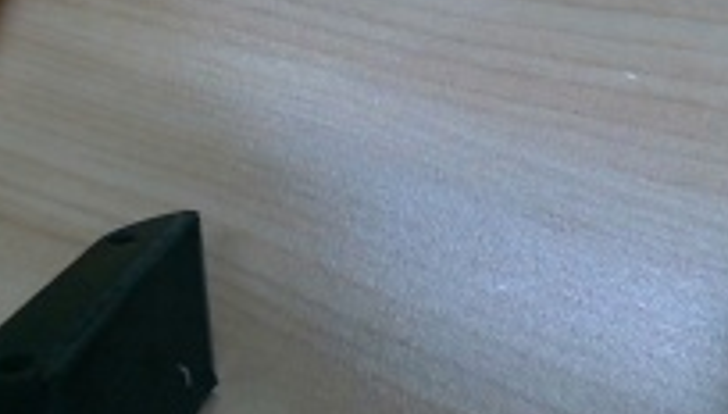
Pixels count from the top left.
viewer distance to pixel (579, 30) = 13cm
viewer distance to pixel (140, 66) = 14cm
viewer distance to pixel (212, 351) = 11cm
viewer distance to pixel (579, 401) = 10cm
